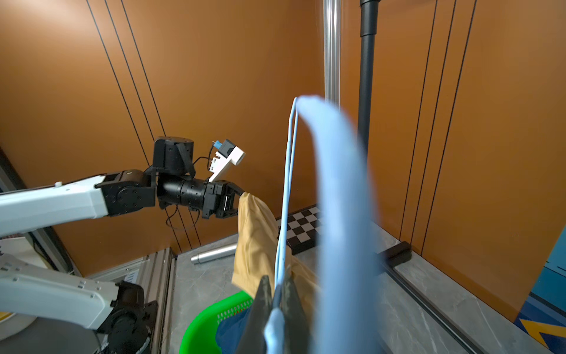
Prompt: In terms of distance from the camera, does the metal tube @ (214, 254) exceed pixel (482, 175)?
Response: yes

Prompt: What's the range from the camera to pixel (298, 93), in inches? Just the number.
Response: 29.3

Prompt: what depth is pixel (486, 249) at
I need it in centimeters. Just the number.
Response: 44.9

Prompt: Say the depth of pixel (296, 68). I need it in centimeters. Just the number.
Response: 71.2

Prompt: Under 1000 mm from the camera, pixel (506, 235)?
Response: yes

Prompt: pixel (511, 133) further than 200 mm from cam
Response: yes

